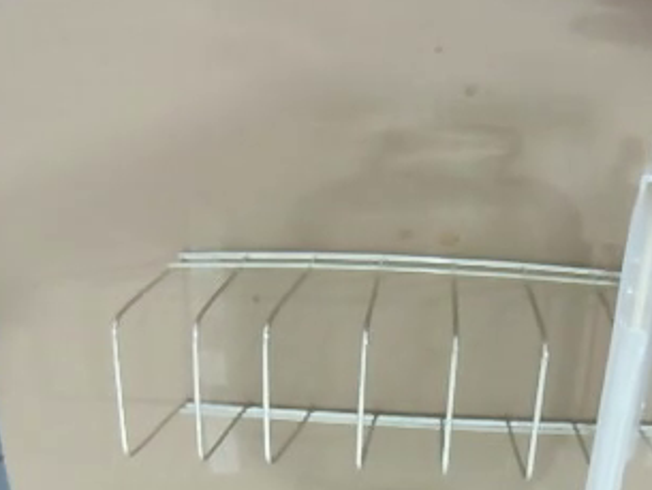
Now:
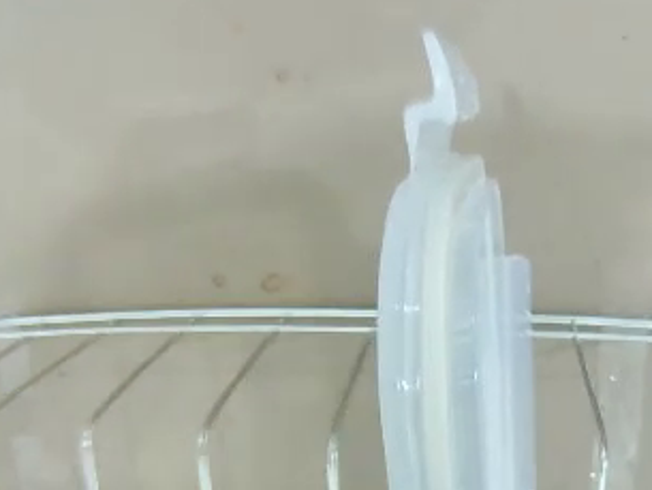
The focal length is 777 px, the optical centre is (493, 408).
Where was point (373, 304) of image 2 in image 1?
[521, 260]
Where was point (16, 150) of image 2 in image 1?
[233, 121]
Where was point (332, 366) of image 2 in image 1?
[486, 303]
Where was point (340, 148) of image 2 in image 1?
[508, 149]
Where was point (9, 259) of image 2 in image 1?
[218, 207]
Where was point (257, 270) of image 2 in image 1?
[437, 230]
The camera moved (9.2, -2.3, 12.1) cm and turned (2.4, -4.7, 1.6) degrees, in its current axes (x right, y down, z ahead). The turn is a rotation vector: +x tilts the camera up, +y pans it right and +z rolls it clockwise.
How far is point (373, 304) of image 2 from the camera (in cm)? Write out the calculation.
Same point in image 1: (521, 260)
Lens distortion: small
Corrected for the turn = (521, 260) rotated by (-2.4, 4.7, -1.6) degrees = (581, 291)
Shift in x = 581 - 373 = 208 px
Pixels from centre = 581 - 493 = 88 px
Depth = (focal length * move right - pixels from centre * move ahead) / shift = (777 * 9.2 - 88 * 12.1) / 208 = (7148.4 - 1064.8) / 208 = 6083.6 / 208 = 29.2 cm
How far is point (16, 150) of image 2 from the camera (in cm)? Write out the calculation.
Same point in image 1: (233, 121)
Lens distortion: too large to triangulate
Depth ~ 27.3 cm
